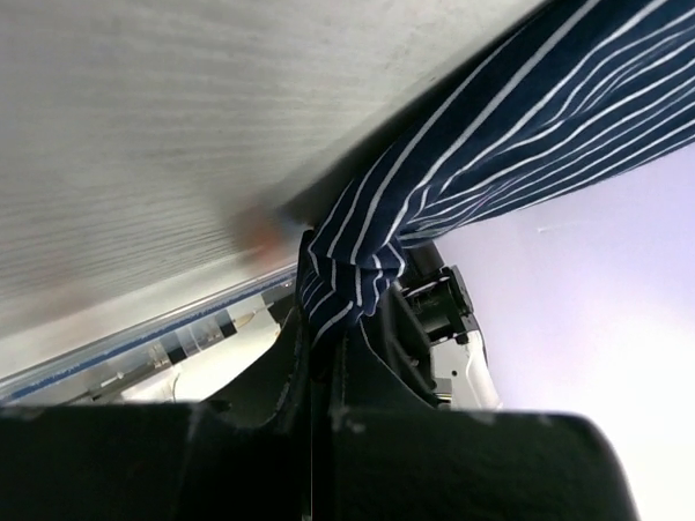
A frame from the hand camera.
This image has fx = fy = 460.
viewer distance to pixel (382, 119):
9 cm
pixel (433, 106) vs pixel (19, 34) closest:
pixel (19, 34)
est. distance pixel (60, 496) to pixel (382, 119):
8 cm
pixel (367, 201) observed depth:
11 cm
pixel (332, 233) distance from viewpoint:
12 cm
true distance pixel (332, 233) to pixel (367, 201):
2 cm
